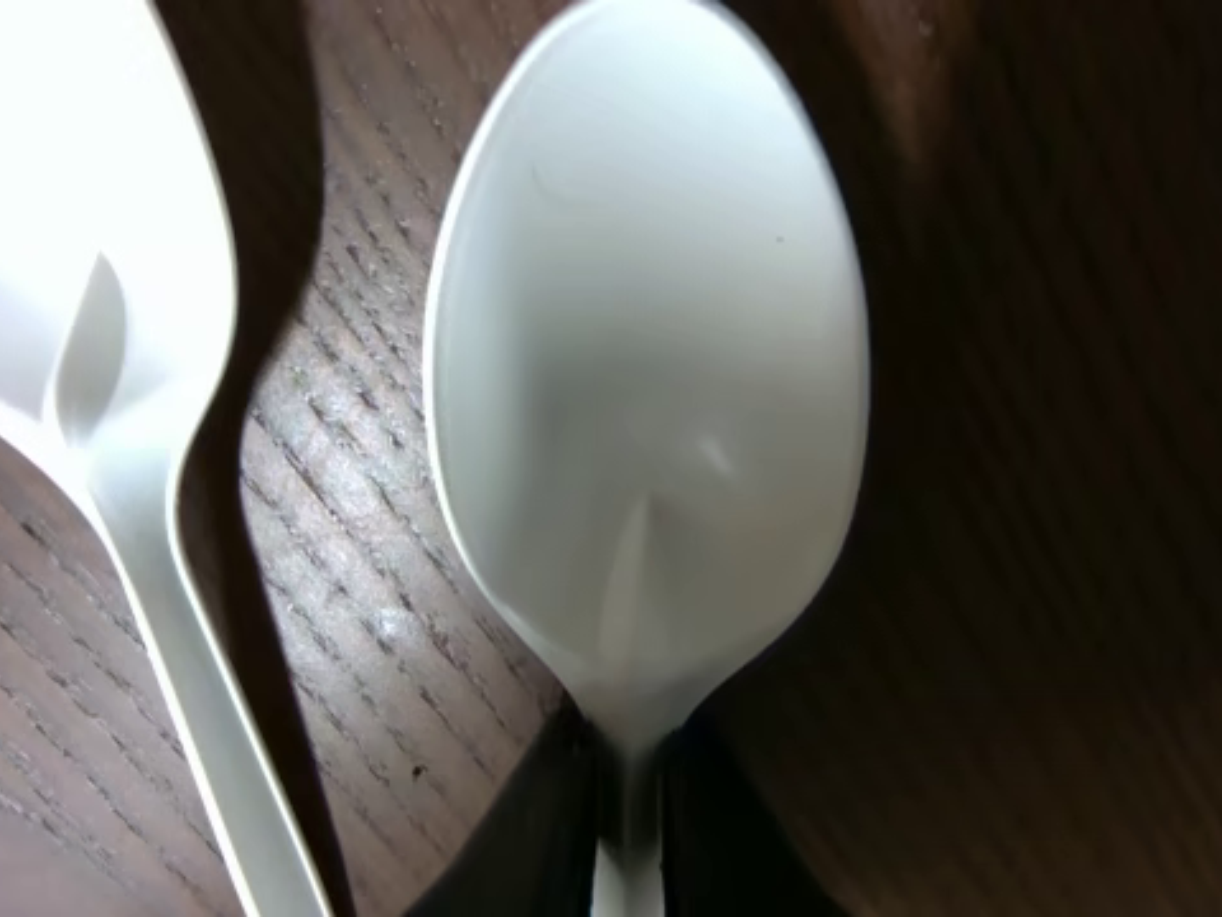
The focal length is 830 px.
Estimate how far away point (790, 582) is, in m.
0.083
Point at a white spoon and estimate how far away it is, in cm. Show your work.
Pixel: (650, 322)
Endpoints: (434, 457), (861, 457)
Apparent span = 861 - 434 = 427 px
Actual span ≈ 4.1 cm
Distance from the camera = focal length × actual span / apparent span = 830 × 4.1 / 427 = 8.0 cm
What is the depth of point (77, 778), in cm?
10.3
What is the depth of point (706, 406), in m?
0.077
